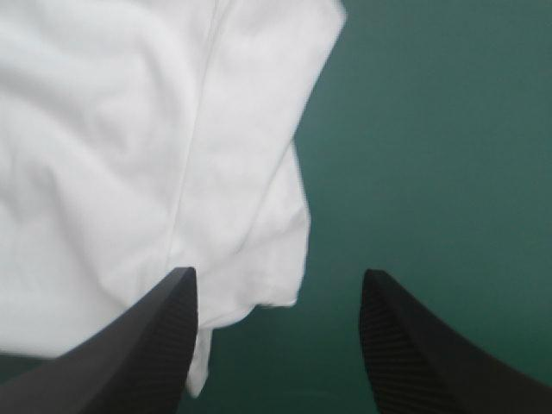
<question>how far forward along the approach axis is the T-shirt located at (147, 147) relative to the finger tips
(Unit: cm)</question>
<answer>14.6 cm.</answer>
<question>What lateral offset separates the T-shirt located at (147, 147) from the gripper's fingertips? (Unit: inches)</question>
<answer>3.1 in to the left.</answer>
